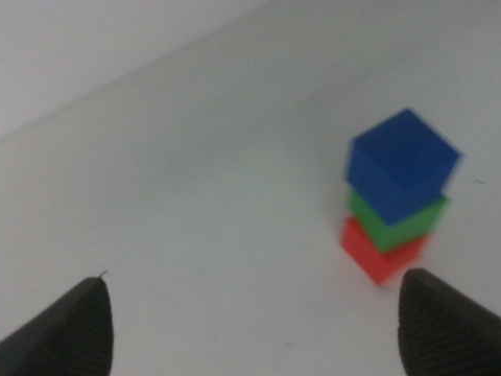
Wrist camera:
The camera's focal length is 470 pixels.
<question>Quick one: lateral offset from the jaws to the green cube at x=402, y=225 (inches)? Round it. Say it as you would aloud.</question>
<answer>Right five inches</answer>
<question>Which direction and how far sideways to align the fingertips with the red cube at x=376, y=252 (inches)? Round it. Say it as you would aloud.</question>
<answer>Right four inches</answer>
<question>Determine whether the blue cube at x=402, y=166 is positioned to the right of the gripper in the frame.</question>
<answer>Yes</answer>
